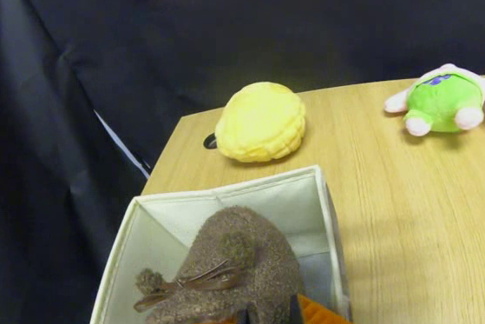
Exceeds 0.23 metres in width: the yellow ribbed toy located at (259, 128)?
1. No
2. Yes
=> 1
